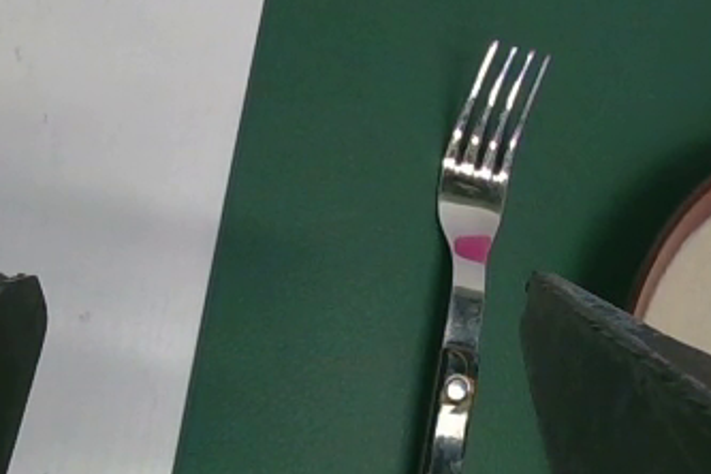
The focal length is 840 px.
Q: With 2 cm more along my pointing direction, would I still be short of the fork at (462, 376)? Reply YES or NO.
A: YES.
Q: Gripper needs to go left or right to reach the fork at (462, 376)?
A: Right.
